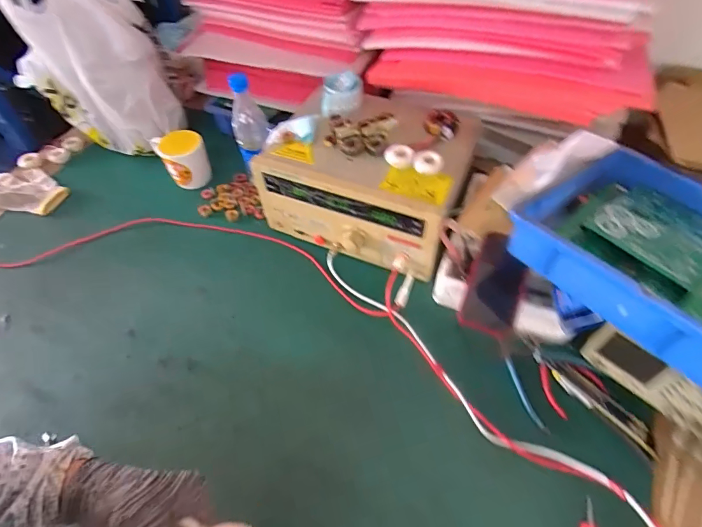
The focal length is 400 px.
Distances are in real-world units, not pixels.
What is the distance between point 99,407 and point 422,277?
54.5cm

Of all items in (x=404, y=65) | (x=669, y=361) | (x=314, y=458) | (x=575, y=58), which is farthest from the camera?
(x=404, y=65)

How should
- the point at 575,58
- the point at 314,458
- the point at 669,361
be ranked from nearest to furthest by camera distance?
the point at 669,361
the point at 314,458
the point at 575,58

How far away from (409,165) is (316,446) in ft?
1.416

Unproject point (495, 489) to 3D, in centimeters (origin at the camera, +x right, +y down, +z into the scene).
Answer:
(17.7, 27.7, 49.5)

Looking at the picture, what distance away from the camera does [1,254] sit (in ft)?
2.529

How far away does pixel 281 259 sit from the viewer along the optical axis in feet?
2.368

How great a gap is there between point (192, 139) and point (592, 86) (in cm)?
71.2

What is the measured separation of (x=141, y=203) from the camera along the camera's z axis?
2.749ft

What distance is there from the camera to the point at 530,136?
72.0 centimetres

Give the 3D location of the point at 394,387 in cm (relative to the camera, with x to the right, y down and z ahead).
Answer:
(6.5, 18.4, 60.0)

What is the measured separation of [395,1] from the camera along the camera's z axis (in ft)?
2.073

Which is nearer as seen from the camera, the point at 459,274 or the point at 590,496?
the point at 590,496

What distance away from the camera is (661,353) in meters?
0.454

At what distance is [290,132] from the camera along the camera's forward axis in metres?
0.681

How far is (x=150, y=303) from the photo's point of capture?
0.693 metres

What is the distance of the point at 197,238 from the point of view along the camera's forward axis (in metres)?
0.778

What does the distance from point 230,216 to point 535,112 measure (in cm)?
58.7

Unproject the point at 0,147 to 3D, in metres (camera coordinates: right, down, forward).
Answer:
(-1.041, -0.343, 1.202)

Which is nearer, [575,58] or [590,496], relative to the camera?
[590,496]

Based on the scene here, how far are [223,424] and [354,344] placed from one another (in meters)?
0.226

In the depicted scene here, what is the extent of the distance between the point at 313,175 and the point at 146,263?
1.202 feet

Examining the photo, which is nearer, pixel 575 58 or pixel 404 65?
pixel 575 58
